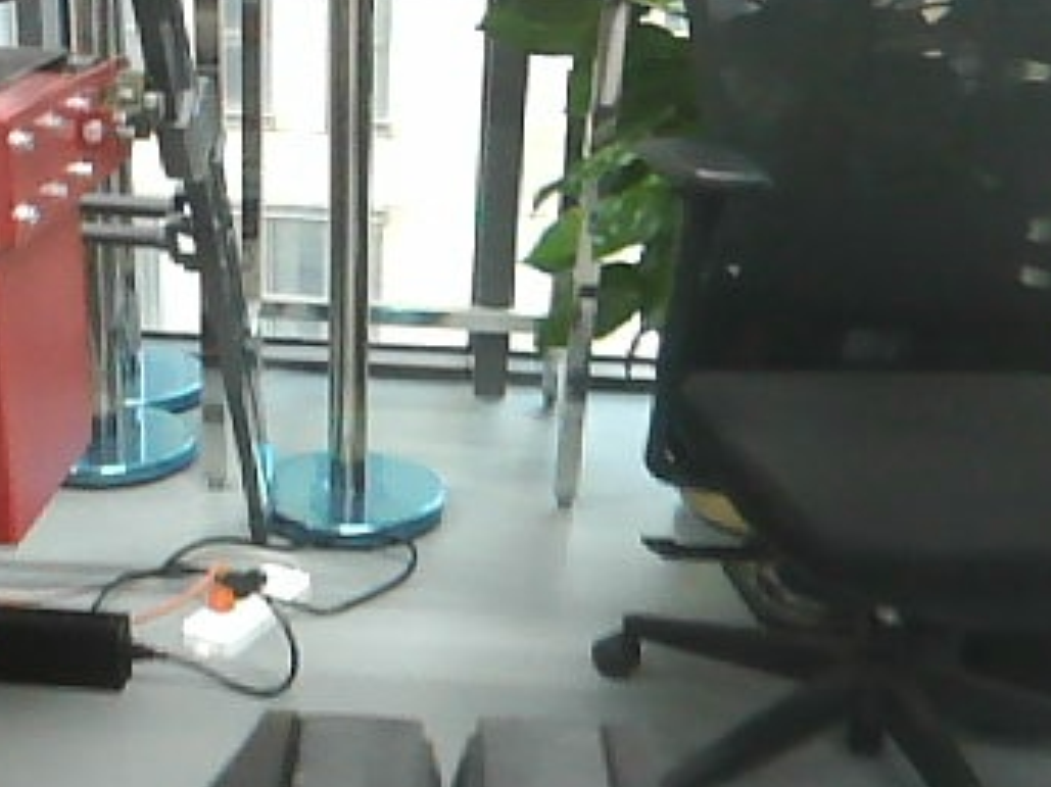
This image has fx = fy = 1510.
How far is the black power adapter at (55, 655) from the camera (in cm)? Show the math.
Physical size ≈ 10.4 cm
Edges: (53, 685), (59, 609)
Apparent size = √((59 - 53)² + (685 - 609)²) = 76 px
Depth = focal length × physical size / apparent size = 1510 × 10.4 / 76 = 206.6 cm
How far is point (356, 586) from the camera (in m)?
2.438
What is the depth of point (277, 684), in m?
2.107
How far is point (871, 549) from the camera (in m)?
1.250
